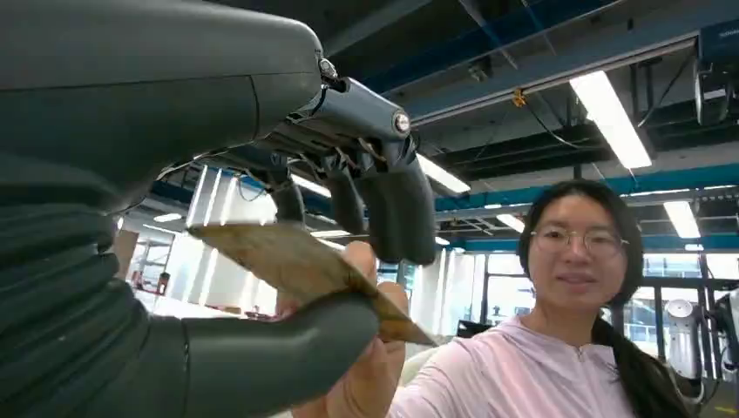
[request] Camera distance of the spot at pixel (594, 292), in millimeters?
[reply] 603 millimeters
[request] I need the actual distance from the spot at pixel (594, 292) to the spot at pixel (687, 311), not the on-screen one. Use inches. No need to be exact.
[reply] 47 inches
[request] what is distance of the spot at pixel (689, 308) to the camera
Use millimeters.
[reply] 1411 millimeters
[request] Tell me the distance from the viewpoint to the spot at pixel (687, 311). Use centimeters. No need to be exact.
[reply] 141 centimeters
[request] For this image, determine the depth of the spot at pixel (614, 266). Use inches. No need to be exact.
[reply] 24 inches
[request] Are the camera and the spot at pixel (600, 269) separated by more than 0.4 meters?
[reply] Yep
